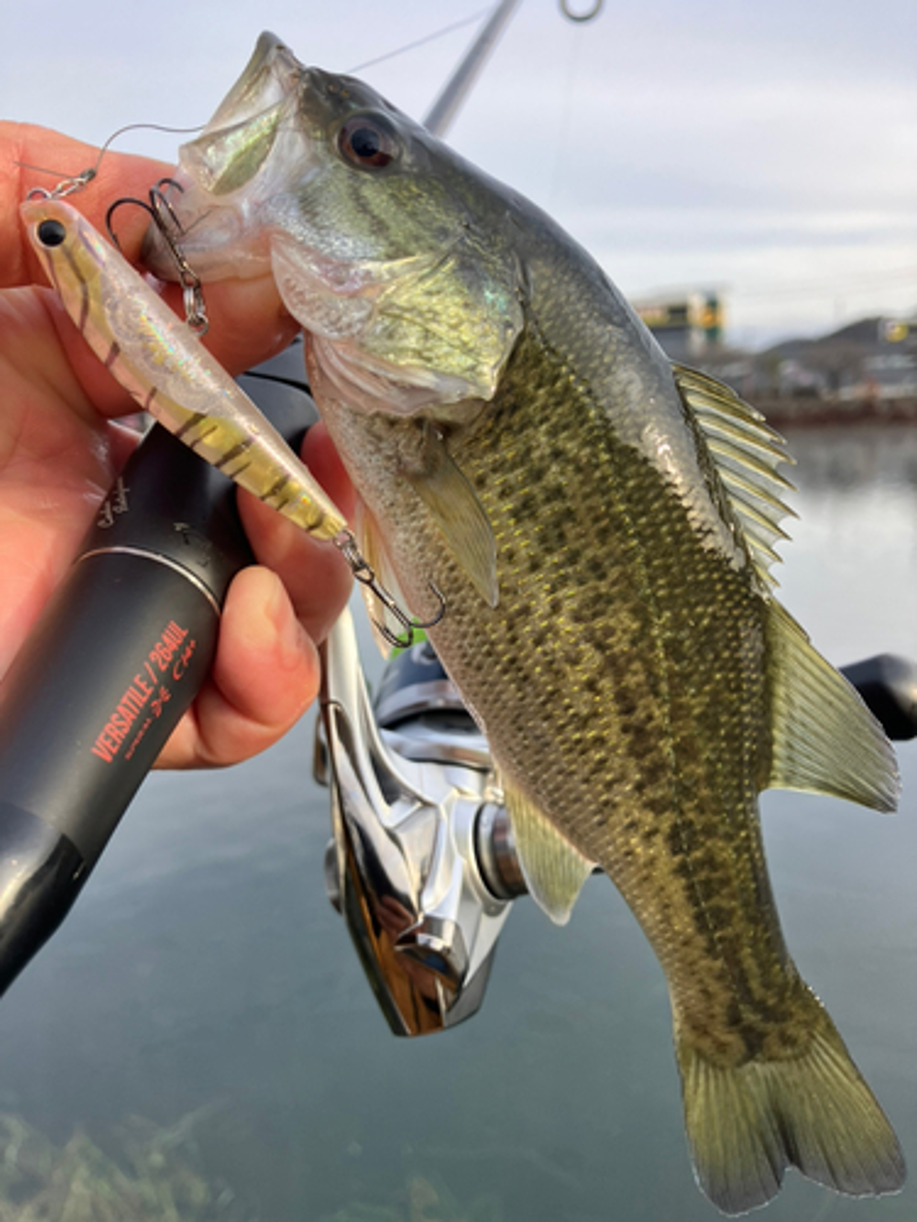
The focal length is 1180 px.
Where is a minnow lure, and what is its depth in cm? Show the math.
Position in the image: (172, 367)
Endpoints: (23, 204), (346, 553)
Span in the image = √((346 - 23)² + (553 - 204)²) = 476 px
Physical span ≈ 6.7 cm
Depth = focal length × physical span / span in the image = 1180 × 6.7 / 476 = 16.6 cm
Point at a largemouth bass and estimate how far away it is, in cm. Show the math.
Position in the image: (570, 573)
Endpoints: (267, 35), (883, 1189)
Span in the image = √((883 - 267)² + (1189 - 35)²) = 1308 px
Physical span ≈ 21.9 cm
Depth = focal length × physical span / span in the image = 1180 × 21.9 / 1308 = 19.8 cm
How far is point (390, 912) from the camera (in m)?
0.28
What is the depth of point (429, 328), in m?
0.19
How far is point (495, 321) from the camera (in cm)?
18.8
